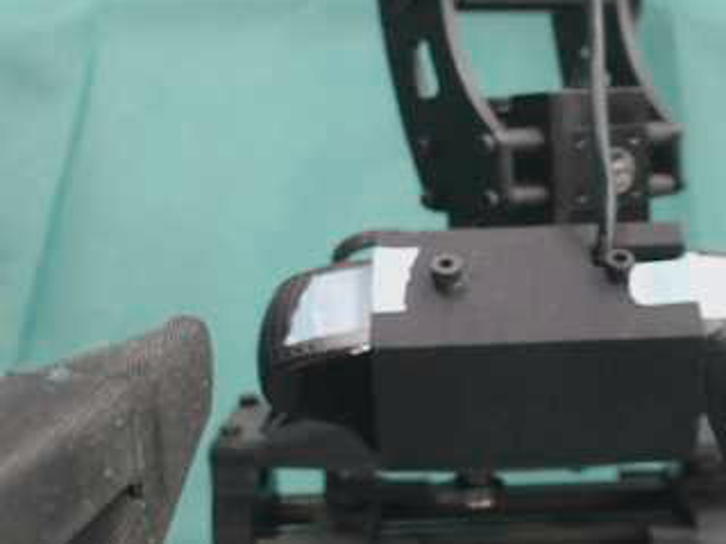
> Looking at this photo, would you say the spot at pixel (332, 445) is nearer to the camera than the spot at pixel (121, 513)?
(A) No (B) Yes
A
> Find the depth of the spot at pixel (459, 506).
(A) 161 millimeters (B) 262 millimeters
B
> Of the spot at pixel (552, 57) and the spot at pixel (665, 402), which lies nearer to the camera?
(A) the spot at pixel (665, 402) (B) the spot at pixel (552, 57)
A
